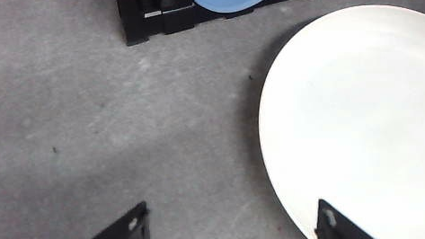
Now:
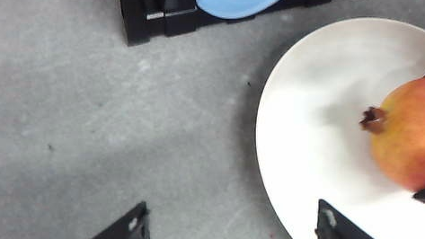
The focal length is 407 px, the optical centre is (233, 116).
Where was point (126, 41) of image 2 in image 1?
[125, 41]
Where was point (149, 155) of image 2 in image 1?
[153, 154]
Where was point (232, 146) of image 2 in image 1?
[236, 141]
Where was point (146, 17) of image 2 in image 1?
[144, 16]
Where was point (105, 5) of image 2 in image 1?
[103, 6]
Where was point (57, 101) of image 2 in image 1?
[59, 103]
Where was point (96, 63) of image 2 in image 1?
[96, 64]
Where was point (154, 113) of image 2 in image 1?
[156, 111]
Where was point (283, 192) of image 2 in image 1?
[289, 184]
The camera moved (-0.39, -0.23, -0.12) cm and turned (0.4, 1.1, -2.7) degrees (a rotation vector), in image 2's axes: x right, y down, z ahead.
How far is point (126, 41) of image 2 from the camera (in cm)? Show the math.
Same point in image 1: (125, 41)
Lens distortion: small
With the camera's turn undone = (125, 41) rotated by (-0.4, -1.1, 2.7) degrees = (120, 38)
Parallax in x = 120 - 126 = -6 px, too small to triangulate
Depth ≈ 30.9 cm
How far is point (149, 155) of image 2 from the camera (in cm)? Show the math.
Same point in image 1: (153, 154)
Lens distortion: small
With the camera's turn undone = (153, 154) rotated by (-0.4, -1.1, 2.7) degrees = (143, 153)
Parallax in x = 143 - 149 = -6 px, too small to triangulate
Depth ≈ 28.4 cm
